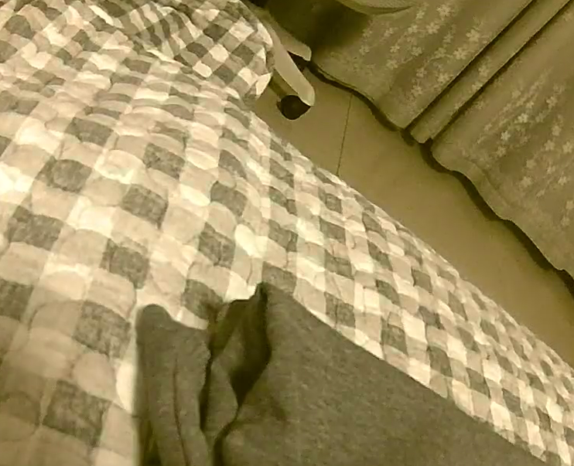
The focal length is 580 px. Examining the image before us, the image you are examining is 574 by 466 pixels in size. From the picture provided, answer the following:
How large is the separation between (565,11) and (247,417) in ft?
5.873

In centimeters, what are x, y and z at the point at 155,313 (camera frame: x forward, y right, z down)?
(19.2, -4.4, 2.7)

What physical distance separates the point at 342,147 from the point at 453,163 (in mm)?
526

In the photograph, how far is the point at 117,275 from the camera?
7.65 inches

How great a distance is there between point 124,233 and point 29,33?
15.9 cm

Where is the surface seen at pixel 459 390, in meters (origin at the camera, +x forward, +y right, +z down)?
(0.291, 0.093, 0.080)

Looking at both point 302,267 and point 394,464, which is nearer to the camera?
point 394,464

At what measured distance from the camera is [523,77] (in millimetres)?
1675

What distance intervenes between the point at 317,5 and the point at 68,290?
1677mm

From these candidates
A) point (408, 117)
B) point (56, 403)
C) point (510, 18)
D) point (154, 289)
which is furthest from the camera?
point (408, 117)

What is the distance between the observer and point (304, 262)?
0.277 m

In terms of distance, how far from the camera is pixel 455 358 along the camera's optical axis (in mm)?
309

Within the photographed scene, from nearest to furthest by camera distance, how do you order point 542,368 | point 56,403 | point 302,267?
point 56,403, point 302,267, point 542,368

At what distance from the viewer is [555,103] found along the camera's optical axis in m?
1.716

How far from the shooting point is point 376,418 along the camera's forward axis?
186 millimetres

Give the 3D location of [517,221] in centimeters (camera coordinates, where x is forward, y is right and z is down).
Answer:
(194.0, 80.7, -7.2)

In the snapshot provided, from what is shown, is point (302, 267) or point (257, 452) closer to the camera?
point (257, 452)

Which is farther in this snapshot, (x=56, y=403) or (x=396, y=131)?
(x=396, y=131)

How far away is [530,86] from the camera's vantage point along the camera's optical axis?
1694mm

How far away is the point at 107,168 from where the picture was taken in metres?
0.224

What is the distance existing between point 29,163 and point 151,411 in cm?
10.7

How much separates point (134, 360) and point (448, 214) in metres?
1.620

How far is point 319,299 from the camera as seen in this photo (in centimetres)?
26.6
